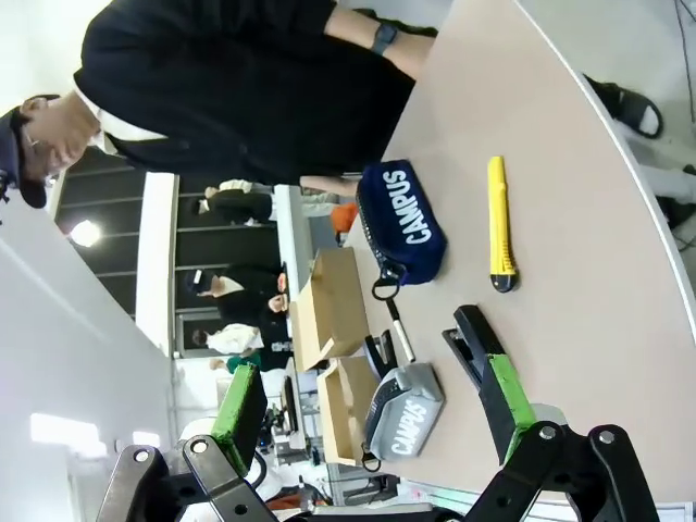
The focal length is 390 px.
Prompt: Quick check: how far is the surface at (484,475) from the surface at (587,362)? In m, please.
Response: Around 0.247 metres, point to point.

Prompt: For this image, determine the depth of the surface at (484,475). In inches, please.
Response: 17.7 inches or so.

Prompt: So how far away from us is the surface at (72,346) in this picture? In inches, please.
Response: Maybe 102.5 inches.

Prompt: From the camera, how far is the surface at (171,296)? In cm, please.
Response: 625.2 centimetres, roughly.

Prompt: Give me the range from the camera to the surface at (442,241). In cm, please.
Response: The camera is 53.5 centimetres from the surface at (442,241).

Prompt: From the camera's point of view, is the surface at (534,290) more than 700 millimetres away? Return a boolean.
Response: false

